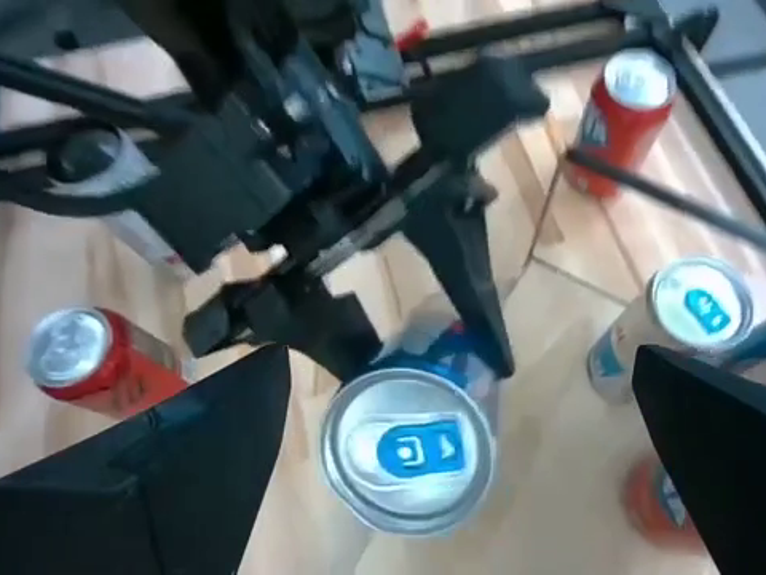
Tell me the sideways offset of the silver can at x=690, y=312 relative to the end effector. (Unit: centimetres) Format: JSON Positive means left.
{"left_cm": -12.4}
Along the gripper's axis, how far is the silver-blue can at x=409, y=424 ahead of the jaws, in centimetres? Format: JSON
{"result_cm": 2.9}
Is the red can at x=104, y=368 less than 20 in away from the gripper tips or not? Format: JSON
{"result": true}
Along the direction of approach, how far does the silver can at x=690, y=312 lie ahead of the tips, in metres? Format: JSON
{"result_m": 0.146}
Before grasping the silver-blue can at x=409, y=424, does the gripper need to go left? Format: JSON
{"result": true}
